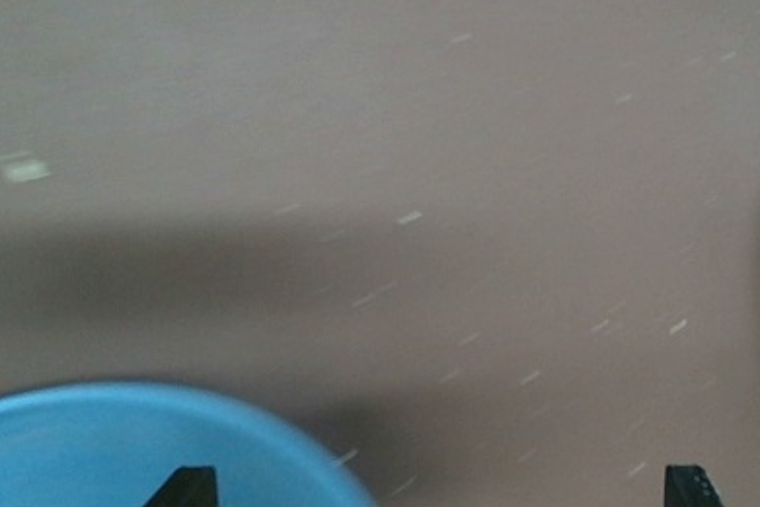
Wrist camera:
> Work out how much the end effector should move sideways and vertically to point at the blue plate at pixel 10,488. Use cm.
left by 13.6 centimeters, down by 3.2 centimeters
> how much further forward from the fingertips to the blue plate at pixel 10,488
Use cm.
6.0 centimeters
